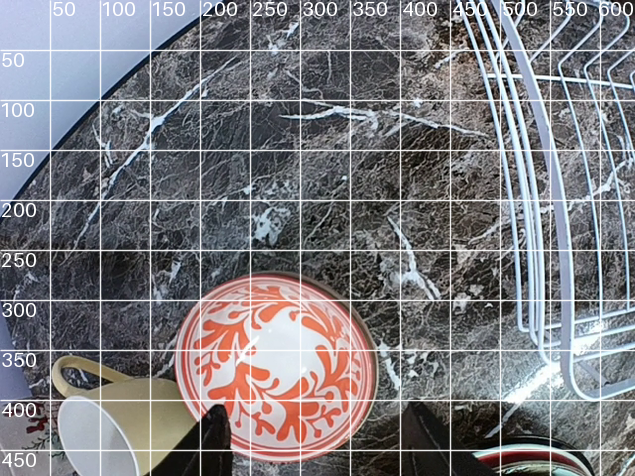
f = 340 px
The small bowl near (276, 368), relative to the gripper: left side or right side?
left
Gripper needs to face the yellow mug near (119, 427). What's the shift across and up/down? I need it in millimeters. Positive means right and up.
[-119, -85]
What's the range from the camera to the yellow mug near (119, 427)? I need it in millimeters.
164
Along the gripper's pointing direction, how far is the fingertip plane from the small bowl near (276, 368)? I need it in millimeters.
105
